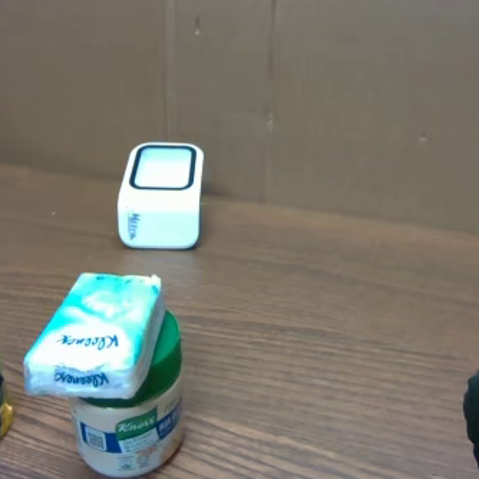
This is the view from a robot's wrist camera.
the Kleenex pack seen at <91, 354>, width 5.5cm
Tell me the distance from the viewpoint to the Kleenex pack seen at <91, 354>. 21.2cm
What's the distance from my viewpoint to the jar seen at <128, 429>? 25.0cm
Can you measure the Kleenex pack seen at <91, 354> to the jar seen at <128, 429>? 6.5cm
